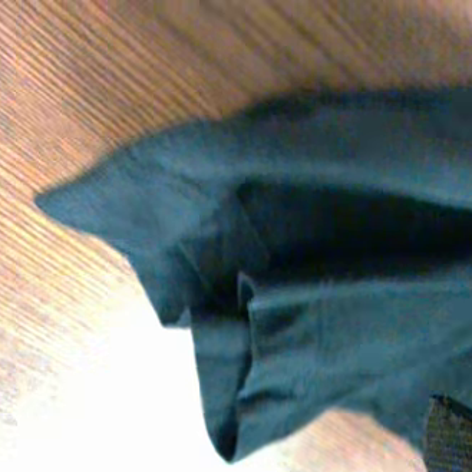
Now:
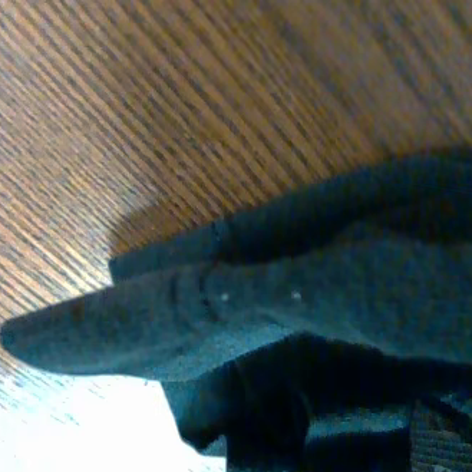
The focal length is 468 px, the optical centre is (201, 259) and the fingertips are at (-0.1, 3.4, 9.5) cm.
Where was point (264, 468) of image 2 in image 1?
[217, 325]
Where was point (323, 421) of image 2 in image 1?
[264, 295]
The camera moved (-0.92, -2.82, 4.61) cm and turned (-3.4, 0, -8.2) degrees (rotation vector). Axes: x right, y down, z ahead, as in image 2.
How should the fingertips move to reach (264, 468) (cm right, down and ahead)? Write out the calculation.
Same point in image 1: (217, 325)
Lens distortion: small
Without the rotation = (217, 325) rotated by (3.4, 0, 8.2) degrees = (209, 299)
Disparity in y = 299 − 468 = -169 px
Pixels from centre = 299 − 259 = 40 px
Depth = (focal length × move down − pixels from centre × move ahead) / disparity = (468 × (-2.82) − 40 × 4.61) / (-169) = (-1319.76 − 184.4) / (-169) = -1504.16 / (-169) = 8.9 cm
Right of the camera = (x − centre x) × depth / focal length = (264 − 201) × 8.9 / 468 = 1.2 cm
Down from the camera = (y − centre y) × depth / focal length = (468 − 259) × 8.9 / 468 = 4.0 cm
From the fingertips = (right, down, depth) − fingertips = (1.2, 4.0, 8.9) − (-0.1, 3.4, 9.5) = (1.3, 0.6, -0.6) cm
Between the fingers? yes
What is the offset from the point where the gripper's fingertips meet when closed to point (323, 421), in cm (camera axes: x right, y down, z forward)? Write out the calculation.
Same point in image 1: (264, 295)
Lens distortion: small
Without the rotation = (264, 295) rotated by (3.4, 0, 8.2) degrees = (260, 276)
Disparity in y = 276 − 421 = -145 px
Pixels from centre = 276 − 259 = 17 px
Depth = (focal length × move down − pixels from centre × move ahead) / disparity = (468 × (-2.82) − 17 × 4.61) / (-145) = (-1319.76 − 78.37) / (-145) = -1398.13 / (-145) = 9.6 cm
Right of the camera = (x − centre x) × depth / focal length = (323 − 201) × 9.6 / 468 = 2.5 cm
Down from the camera = (y − centre y) × depth / focal length = (421 − 259) × 9.6 / 468 = 3.3 cm
From the fingertips = (right, down, depth) − fingertips = (2.5, 3.3, 9.6) − (-0.1, 3.4, 9.5) = (2.6, -0.1, 0.1) cm
Between the fingers? maybe
